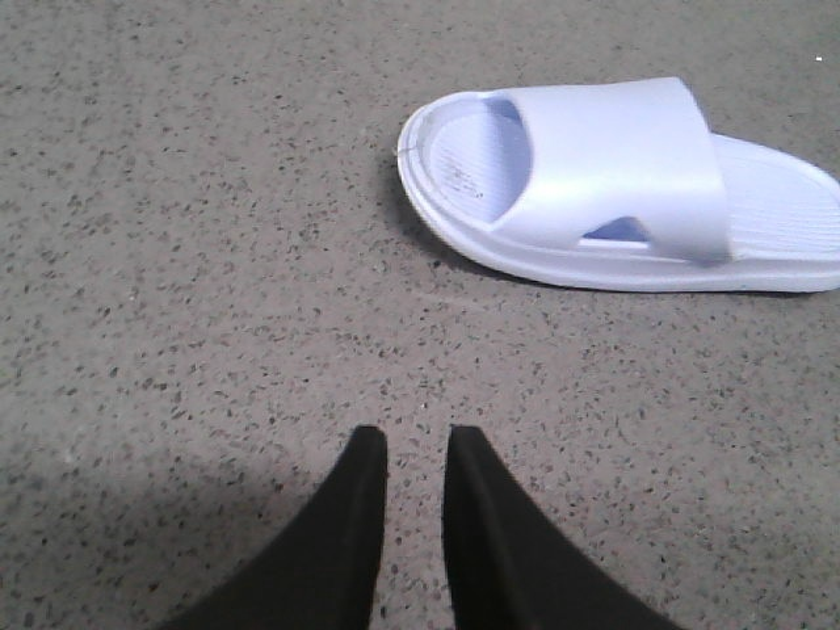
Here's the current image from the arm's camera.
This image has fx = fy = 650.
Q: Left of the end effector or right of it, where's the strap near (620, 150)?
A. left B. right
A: B. right
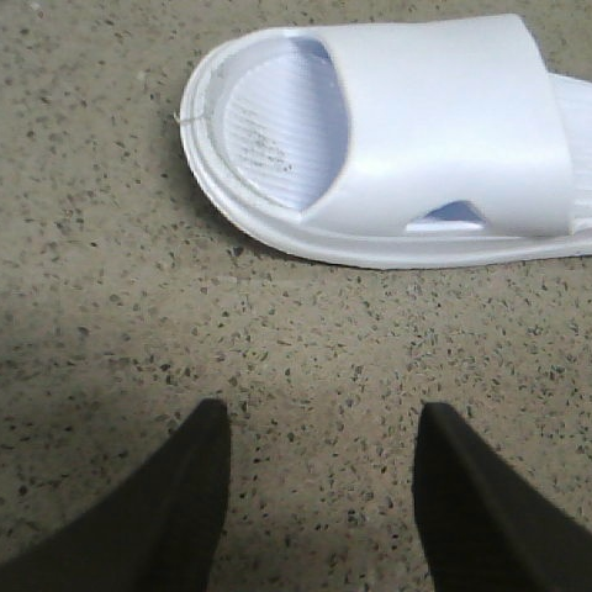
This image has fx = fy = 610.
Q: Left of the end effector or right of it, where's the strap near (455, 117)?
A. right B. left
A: A. right
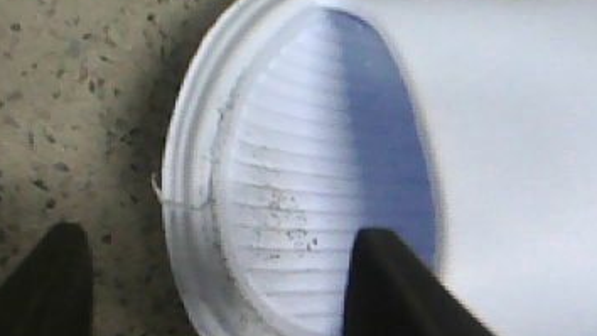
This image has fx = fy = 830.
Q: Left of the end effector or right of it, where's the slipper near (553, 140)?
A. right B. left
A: A. right
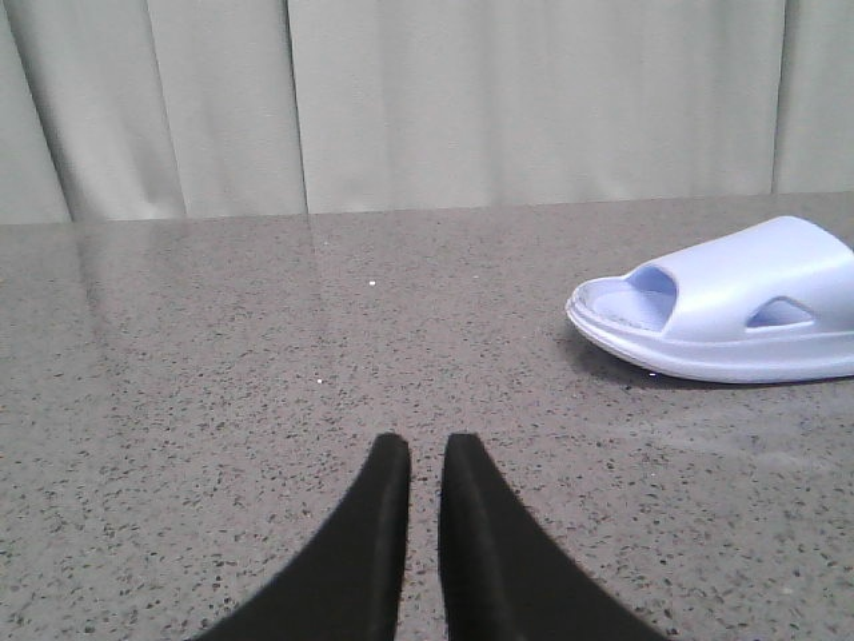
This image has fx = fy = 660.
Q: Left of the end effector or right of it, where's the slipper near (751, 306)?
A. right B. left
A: A. right
